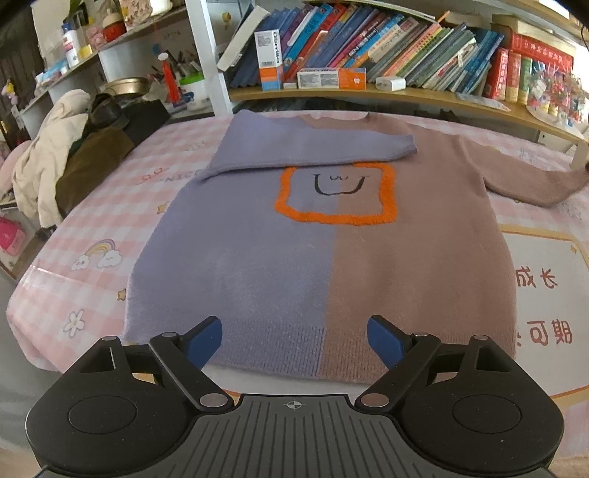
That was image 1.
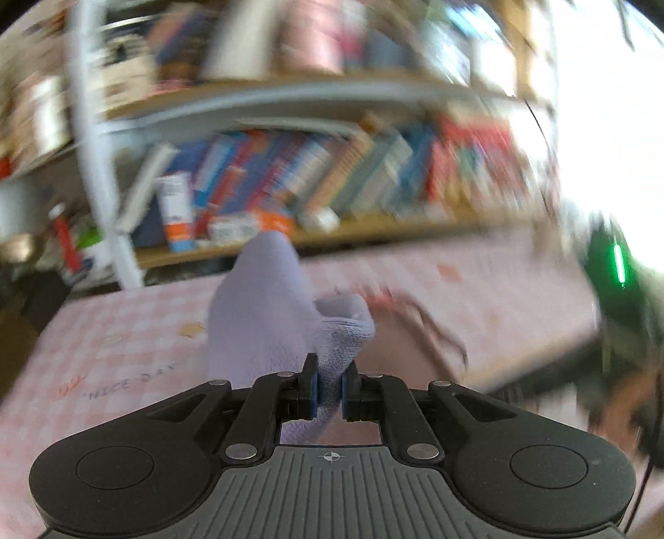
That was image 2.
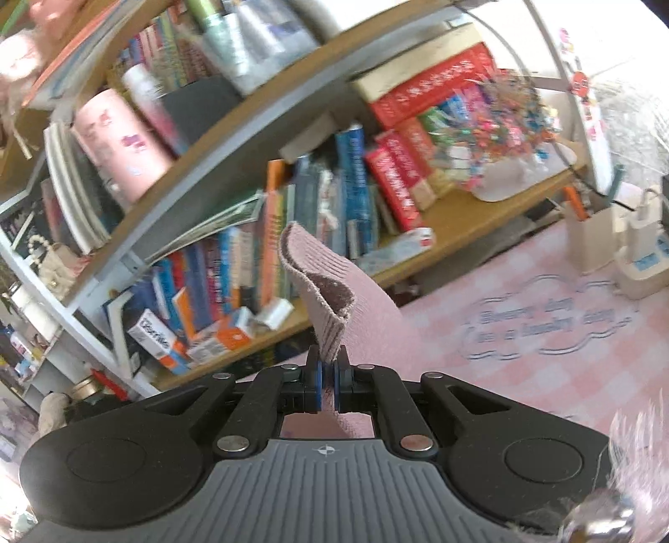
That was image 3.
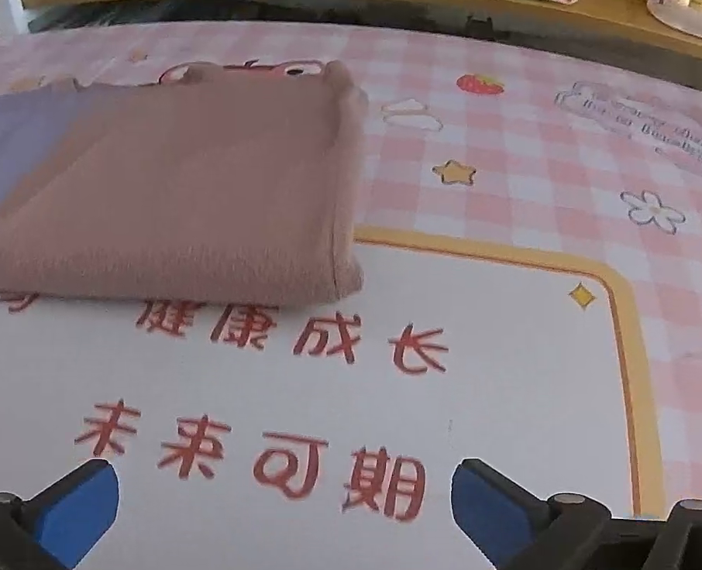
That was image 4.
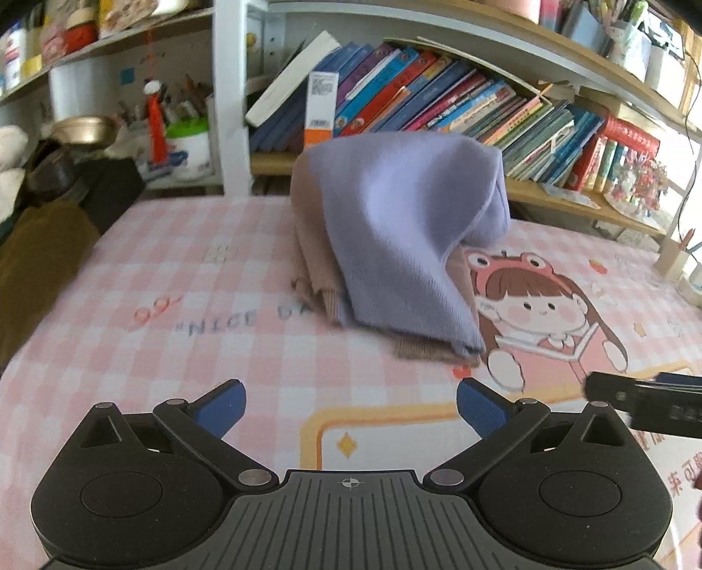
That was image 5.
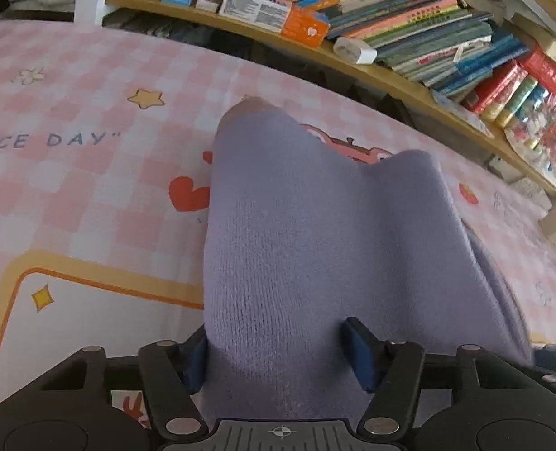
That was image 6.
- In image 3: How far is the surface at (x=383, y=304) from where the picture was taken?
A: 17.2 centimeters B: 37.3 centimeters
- A
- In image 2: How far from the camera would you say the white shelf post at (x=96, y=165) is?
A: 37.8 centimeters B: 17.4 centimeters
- A
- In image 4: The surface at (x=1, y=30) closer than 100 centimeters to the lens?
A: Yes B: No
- A
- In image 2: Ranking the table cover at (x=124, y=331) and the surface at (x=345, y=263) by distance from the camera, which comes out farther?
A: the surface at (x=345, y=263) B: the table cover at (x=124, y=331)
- A
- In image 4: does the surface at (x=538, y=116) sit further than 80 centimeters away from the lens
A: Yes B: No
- B
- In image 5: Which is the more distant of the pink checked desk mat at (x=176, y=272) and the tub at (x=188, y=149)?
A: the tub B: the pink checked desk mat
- A
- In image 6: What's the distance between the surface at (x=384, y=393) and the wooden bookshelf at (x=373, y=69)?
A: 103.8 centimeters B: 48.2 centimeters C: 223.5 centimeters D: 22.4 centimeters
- B
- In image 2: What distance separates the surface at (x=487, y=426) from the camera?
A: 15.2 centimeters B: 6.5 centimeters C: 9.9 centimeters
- B
